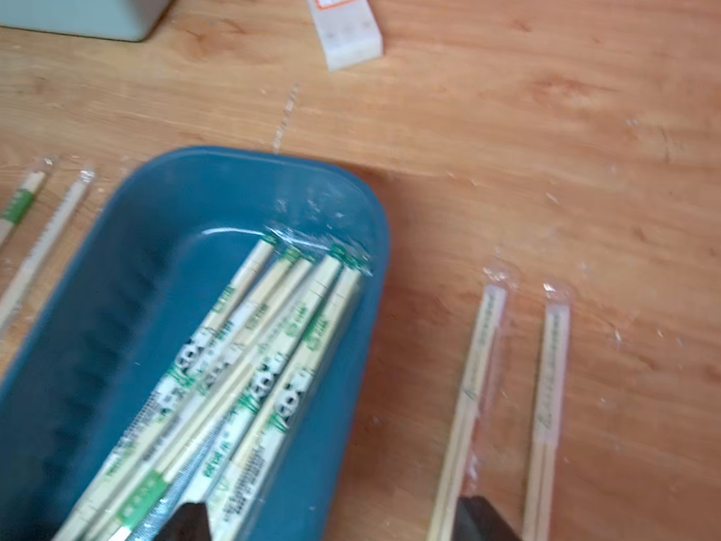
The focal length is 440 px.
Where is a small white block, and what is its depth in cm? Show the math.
Location: (342, 17)
Opposite edges: (316, 28), (370, 10)
Span in pixels = sqrt((370 - 316)**2 + (28 - 10)**2) = 57 px
Actual span ~ 4.9 cm
Depth = focal length * actual span / span in pixels = 440 * 4.9 / 57 = 37.8 cm
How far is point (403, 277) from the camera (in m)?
0.281
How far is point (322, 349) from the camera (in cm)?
25.6
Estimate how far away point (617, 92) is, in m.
0.324
